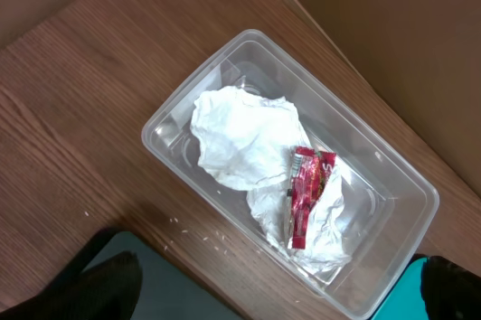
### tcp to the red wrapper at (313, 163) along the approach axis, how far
Approx. 11.3 in.

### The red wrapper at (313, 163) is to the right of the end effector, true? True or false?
True.

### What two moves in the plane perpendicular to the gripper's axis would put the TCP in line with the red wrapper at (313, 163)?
1.6 in to the right, 4.1 in down.

